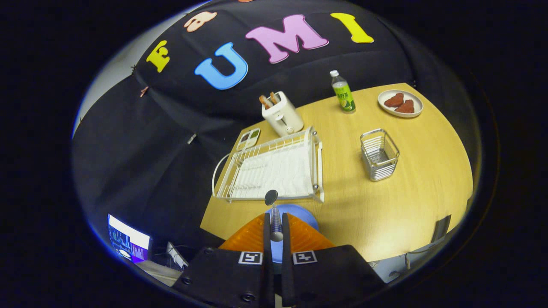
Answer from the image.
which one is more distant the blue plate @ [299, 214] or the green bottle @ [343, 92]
Farther: the green bottle

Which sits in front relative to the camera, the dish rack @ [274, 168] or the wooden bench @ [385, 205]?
The wooden bench is the nearer one.

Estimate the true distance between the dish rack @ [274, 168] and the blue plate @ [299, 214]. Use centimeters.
Looks like 25 centimeters.

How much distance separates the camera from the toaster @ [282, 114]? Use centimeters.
About 53 centimeters.

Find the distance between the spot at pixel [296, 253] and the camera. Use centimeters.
Maybe 7 centimeters.

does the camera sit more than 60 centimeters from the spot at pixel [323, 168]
no

